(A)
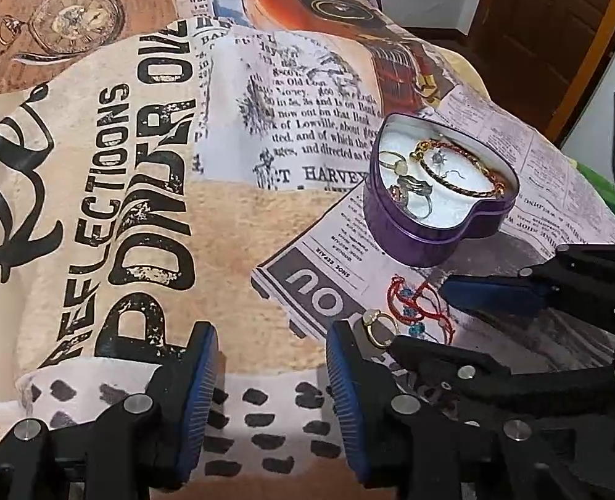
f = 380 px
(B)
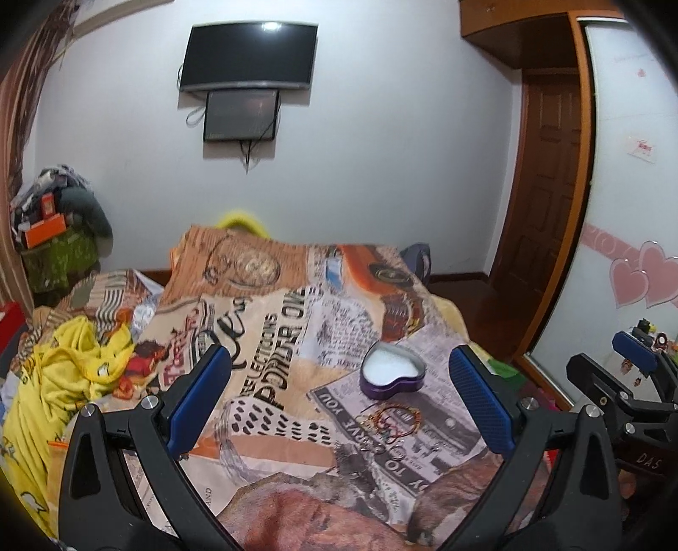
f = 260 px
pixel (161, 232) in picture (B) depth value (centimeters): 127.8
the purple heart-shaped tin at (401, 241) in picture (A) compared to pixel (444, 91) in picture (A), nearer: purple heart-shaped tin at (401, 241) in picture (A)
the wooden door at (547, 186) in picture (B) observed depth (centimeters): 141.2
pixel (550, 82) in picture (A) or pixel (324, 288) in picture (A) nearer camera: pixel (324, 288) in picture (A)
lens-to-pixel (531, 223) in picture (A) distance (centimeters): 23.4
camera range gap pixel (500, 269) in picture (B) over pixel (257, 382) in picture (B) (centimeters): 167.1
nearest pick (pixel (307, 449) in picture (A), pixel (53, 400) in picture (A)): pixel (53, 400) in picture (A)
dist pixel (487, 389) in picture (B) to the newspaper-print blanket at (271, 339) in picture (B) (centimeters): 39.2
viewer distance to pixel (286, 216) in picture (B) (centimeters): 147.8
